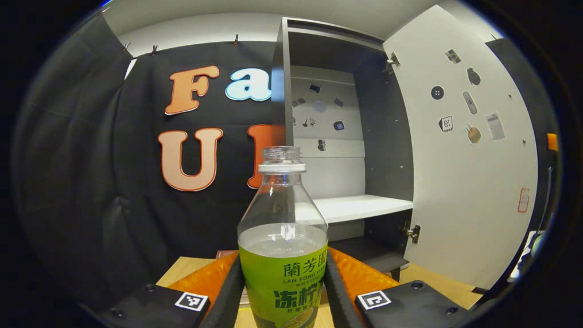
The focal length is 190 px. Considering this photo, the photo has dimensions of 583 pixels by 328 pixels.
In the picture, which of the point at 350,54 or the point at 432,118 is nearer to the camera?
the point at 432,118

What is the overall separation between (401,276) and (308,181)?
1.795ft

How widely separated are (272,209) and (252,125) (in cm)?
69.1

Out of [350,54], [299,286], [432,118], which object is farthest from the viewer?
[350,54]

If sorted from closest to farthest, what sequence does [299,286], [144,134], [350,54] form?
[299,286], [350,54], [144,134]

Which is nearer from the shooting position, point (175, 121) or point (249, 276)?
point (249, 276)

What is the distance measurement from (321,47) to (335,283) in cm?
66.4

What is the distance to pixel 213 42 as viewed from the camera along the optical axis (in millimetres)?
785

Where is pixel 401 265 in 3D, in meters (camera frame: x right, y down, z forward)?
(0.325, 0.329, 0.378)

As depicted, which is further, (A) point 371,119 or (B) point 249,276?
(A) point 371,119

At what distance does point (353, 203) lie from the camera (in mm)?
486

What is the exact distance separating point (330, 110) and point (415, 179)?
0.416m

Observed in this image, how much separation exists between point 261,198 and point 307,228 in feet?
0.120

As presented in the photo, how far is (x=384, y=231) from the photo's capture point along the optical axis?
1.717 ft

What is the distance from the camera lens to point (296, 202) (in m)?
0.113

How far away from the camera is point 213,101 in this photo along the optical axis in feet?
2.389

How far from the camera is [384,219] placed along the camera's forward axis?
532mm

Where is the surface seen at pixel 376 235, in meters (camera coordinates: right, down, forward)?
(0.310, 0.289, 0.563)

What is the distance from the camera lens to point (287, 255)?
0.093 meters

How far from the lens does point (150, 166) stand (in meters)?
0.650

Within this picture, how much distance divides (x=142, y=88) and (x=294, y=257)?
1.099 m

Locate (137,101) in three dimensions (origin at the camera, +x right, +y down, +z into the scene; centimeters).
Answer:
(-78.4, -37.6, 63.4)

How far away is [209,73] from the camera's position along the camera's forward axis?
29.35 inches
